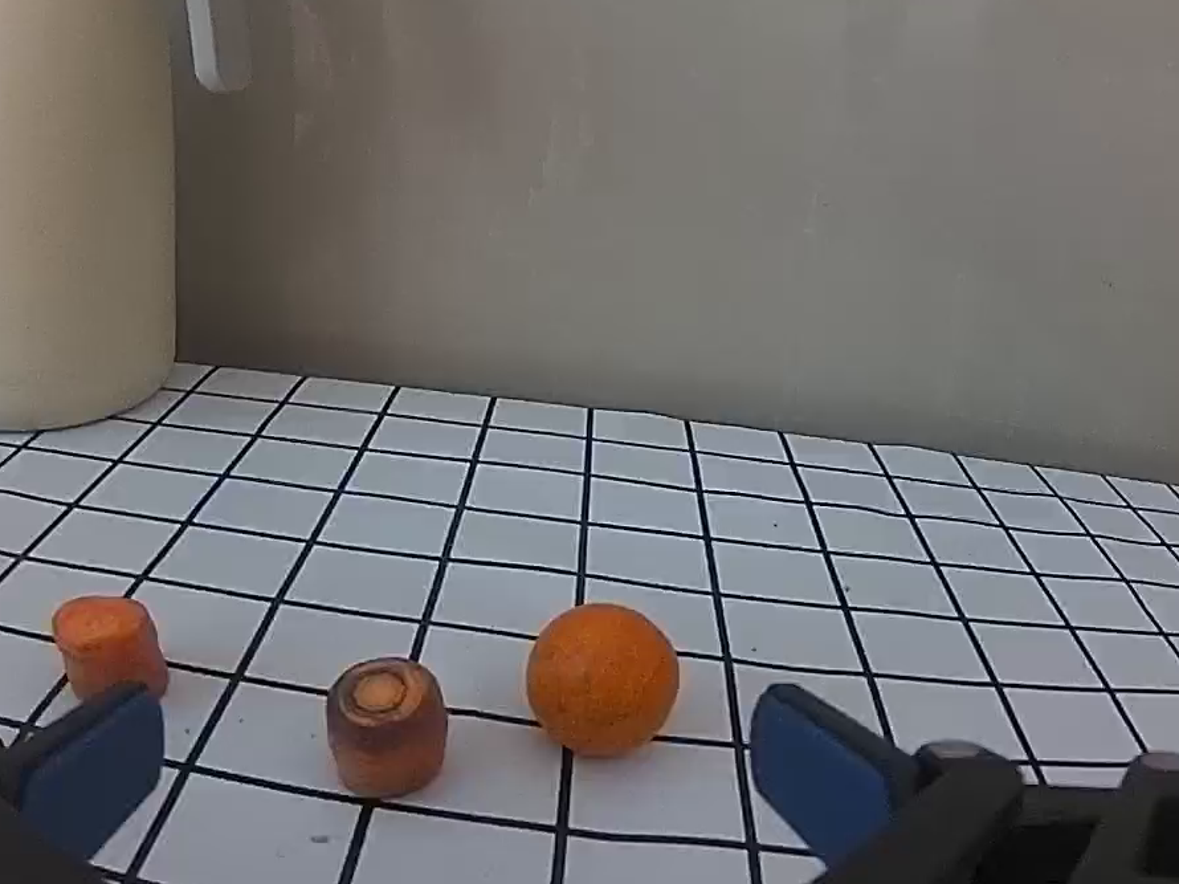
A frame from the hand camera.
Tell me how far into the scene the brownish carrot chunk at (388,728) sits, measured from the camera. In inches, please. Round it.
9 in
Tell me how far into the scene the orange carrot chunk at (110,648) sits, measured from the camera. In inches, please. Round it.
10 in
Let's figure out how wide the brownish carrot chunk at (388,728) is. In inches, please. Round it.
1 in
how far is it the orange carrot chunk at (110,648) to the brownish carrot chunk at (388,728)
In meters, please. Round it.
0.08 m
